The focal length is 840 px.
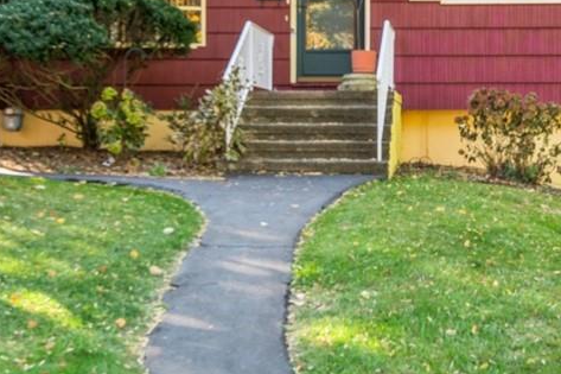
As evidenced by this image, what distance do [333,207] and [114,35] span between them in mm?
4697

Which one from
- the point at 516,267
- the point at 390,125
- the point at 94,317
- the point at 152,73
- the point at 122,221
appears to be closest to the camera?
the point at 94,317

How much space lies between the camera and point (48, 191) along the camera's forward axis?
8.64 metres

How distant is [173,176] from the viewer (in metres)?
10.3

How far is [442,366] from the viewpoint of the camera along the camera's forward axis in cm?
446

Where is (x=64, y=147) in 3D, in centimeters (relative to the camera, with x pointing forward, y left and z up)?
(1233, 301, 56)

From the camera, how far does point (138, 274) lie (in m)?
6.14

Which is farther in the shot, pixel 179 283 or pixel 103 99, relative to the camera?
pixel 103 99

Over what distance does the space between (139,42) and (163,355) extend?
742cm

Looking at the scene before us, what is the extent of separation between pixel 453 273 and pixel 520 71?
7187 millimetres

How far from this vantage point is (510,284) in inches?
228

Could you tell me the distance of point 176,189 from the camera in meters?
9.29

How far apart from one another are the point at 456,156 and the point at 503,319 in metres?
7.96

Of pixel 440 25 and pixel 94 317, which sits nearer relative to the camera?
pixel 94 317

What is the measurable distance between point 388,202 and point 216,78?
5.70m

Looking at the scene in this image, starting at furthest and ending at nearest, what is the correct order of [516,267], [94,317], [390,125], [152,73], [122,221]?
[152,73], [390,125], [122,221], [516,267], [94,317]

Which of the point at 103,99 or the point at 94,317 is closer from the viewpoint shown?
the point at 94,317

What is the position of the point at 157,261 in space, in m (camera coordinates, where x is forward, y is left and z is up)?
(6.51, 0.91, -0.56)

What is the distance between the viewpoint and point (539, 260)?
21.2 ft

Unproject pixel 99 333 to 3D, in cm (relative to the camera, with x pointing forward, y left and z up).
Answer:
(503, 103, -84)

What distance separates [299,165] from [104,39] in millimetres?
2887

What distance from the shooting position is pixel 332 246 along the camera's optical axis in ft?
22.0

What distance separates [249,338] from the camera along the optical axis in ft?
16.6
